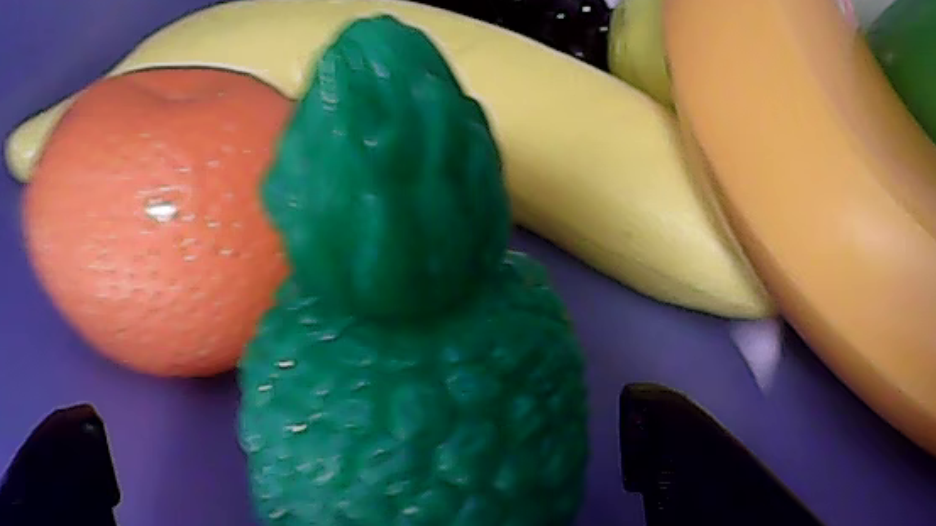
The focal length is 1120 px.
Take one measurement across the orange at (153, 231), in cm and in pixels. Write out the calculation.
Real size: about 4.5 cm
Edge pixels: (148, 372), (160, 71)
Size in the image = sqrt((160 - 148)^2 + (372 - 71)^2) = 301 px
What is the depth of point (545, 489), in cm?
11.6
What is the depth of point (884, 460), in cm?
16.2
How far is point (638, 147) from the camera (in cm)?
19.4
